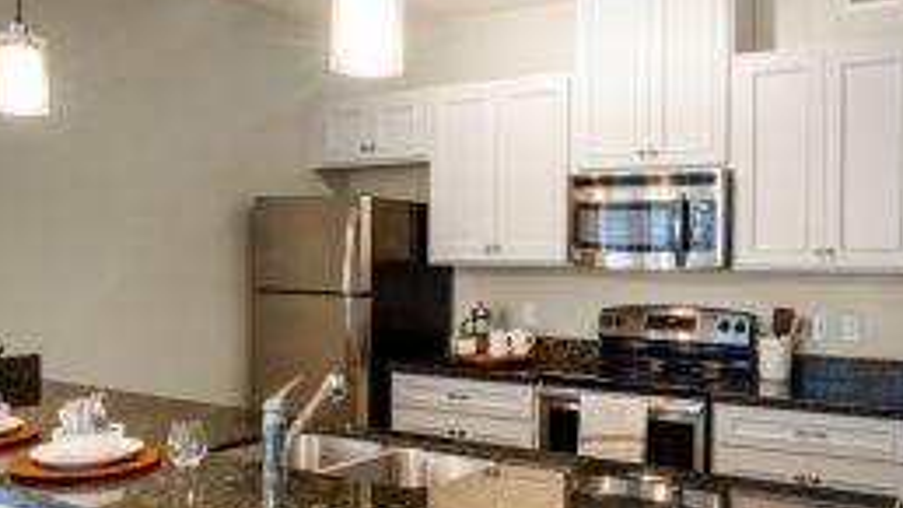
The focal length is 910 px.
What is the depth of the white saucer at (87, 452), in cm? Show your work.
Edge pixels: (29, 455), (144, 445)
Physical size ≈ 25.6 cm
Size in pixels = sqrt((144 - 29)^2 + (455 - 445)^2) = 115 px
Distance = focal length * physical size / size in pixels = 910 * 25.6 / 115 = 202.6 cm
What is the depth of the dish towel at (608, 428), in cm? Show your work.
Edge pixels: (577, 429), (647, 429)
Physical size ≈ 27.3 cm
Size in pixels = 647 - 577 = 70 px
Distance = focal length * physical size / size in pixels = 910 * 27.3 / 70 = 354.9 cm
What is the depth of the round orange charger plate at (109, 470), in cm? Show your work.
Edge pixels: (5, 471), (160, 460)
Physical size ≈ 33.8 cm
Size in pixels = sqrt((160 - 5)^2 + (471 - 460)^2) = 155 px
Distance = focal length * physical size / size in pixels = 910 * 33.8 / 155 = 198.4 cm
